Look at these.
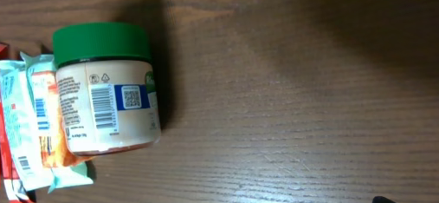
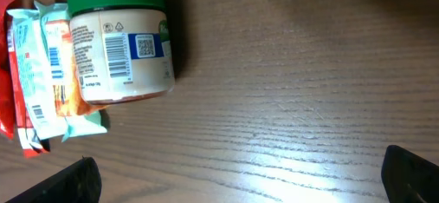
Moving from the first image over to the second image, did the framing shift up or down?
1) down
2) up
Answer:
1
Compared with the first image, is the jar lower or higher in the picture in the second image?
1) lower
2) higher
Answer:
2
